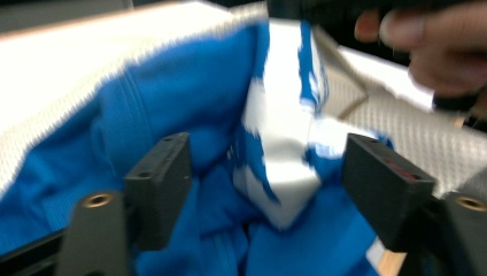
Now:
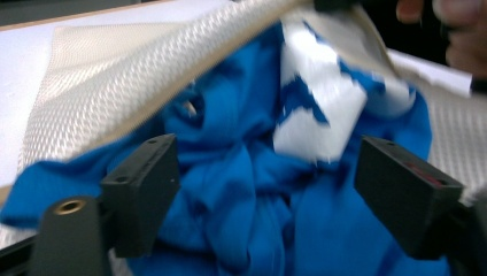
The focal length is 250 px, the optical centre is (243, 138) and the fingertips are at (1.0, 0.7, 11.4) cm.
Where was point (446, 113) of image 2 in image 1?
[407, 127]
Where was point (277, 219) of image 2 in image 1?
[234, 253]
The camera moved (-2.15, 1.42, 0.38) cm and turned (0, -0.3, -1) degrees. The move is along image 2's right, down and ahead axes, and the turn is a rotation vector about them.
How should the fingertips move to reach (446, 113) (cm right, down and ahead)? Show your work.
Match in image 1: (407, 127)
Lens distortion: small
Corrected for the turn = (407, 127) rotated by (0, 0.3, 1) degrees = (409, 130)
Shift in x = 409 − 446 = -37 px
Pixels from centre = 409 − 243 = 166 px
Depth = (focal length × move right − pixels from centre × move ahead) / shift = (250 × (-2.15) − 166 × 0.38) / (-37) = (-537.5 − 63.08) / (-37) = -600.58 / (-37) = 16.2 cm
Right of the camera = (x − centre x) × depth / focal length = (446 − 243) × 16.2 / 250 = 13.2 cm
Down from the camera = (y − centre y) × depth / focal length = (113 − 138) × 16.2 / 250 = -1.6 cm
From the fingertips = (right, down, depth) − fingertips = (13.2, -1.6, 16.2) − (1.0, 0.7, 11.4) = (12.2, -2.3, 4.8) cm
If I closed now, would that point be between the fingertips? no
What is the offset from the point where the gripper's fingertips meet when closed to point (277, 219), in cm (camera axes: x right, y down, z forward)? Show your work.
Match in image 1: (234, 253)
Lens distortion: small
Corrected for the turn = (234, 253) rotated by (0, 0.3, 1) degrees = (233, 253)
Shift in x = 233 − 277 = -44 px
Pixels from centre = 233 − 243 = -10 px
Depth = (focal length × move right − pixels from centre × move ahead) / shift = (250 × (-2.15) − (-10) × 0.38) / (-44) = (-537.5 − (-3.8)) / (-44) = -533.7 / (-44) = 12.1 cm
Right of the camera = (x − centre x) × depth / focal length = (277 − 243) × 12.1 / 250 = 1.6 cm
Down from the camera = (y − centre y) × depth / focal length = (219 − 138) × 12.1 / 250 = 3.9 cm
From the fingertips = (right, down, depth) − fingertips = (1.6, 3.9, 12.1) − (1.0, 0.7, 11.4) = (0.6, 3.2, 0.7) cm
If I closed now, would that point be between the fingertips? no
